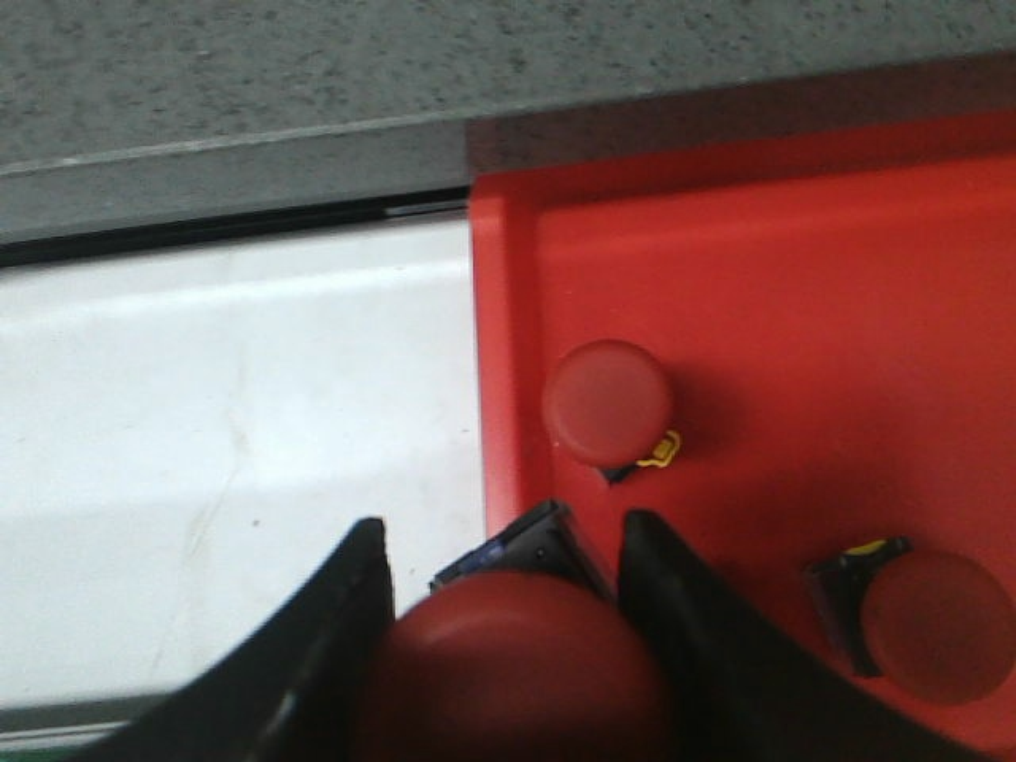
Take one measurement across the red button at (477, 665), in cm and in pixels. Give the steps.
Actual size ≈ 3.2 cm
Endpoints: (375, 665), (656, 665)
Size in the image = 656 - 375 = 281 px
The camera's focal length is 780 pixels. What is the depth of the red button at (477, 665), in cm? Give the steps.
Depth = focal length · actual size / size in the image = 780 · 3.2 / 281 = 8.9 cm
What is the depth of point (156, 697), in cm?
29.3
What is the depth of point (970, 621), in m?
0.202
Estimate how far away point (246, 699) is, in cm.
7.0
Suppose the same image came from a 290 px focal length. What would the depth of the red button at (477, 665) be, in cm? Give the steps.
Depth = focal length · actual size / size in the image = 290 · 3.2 / 281 = 3.3 cm
